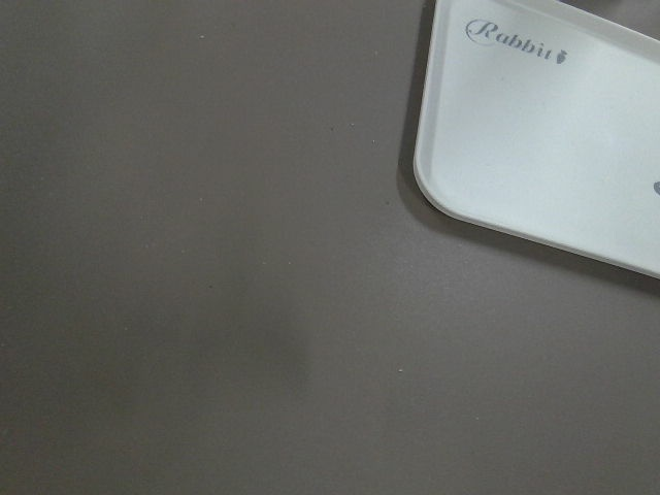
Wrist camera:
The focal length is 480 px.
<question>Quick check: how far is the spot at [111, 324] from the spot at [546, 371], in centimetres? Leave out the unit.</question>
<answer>24.0</answer>
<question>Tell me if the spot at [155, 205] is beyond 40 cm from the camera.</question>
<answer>no</answer>
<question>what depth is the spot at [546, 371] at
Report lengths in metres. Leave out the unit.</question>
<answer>0.281</answer>
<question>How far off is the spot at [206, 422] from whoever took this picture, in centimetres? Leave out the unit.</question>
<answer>22.7</answer>
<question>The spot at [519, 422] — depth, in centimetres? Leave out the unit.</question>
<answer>26.5</answer>
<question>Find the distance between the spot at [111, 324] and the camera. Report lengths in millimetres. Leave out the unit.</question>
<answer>233</answer>
